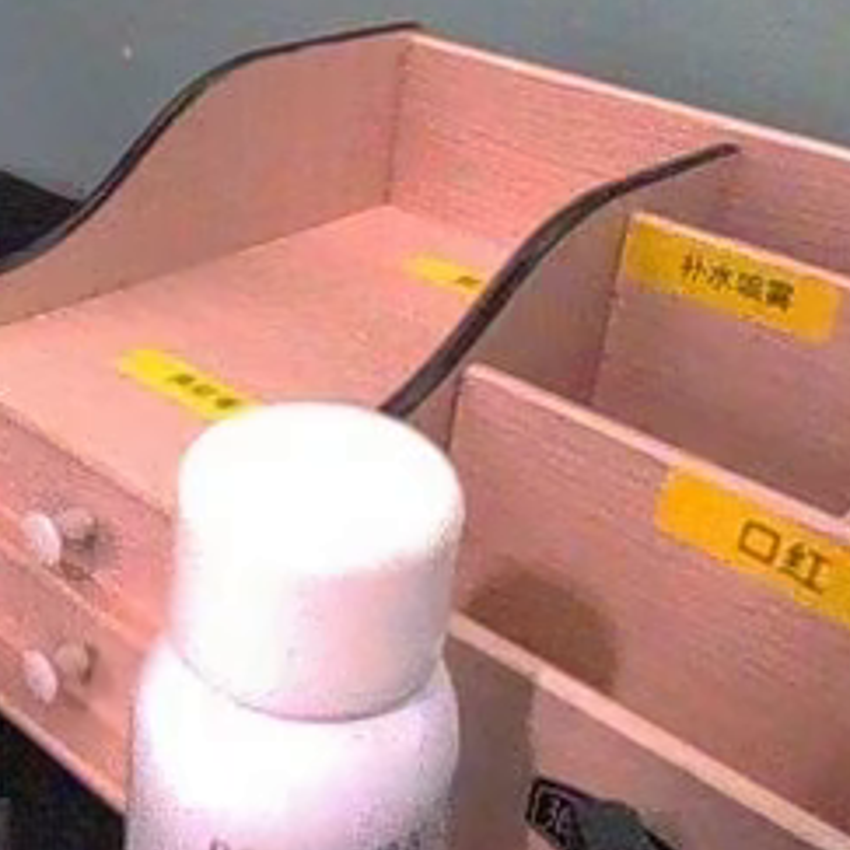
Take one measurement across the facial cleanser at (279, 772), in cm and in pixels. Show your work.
Physical size ≈ 4.1 cm
Edges: (131, 766), (453, 781)
Size in the image = √((453 − 131)² + (781 − 766)²) = 322 px
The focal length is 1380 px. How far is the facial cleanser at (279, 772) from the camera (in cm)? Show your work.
Distance from the camera = focal length × physical size ÷ size in the image = 1380 × 4.1 ÷ 322 = 17.6 cm
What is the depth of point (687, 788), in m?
0.204
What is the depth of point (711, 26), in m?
0.428
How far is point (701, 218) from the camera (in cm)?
34.0
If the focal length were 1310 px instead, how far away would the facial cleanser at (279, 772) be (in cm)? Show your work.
Distance from the camera = focal length × physical size ÷ size in the image = 1310 × 4.1 ÷ 322 = 16.7 cm
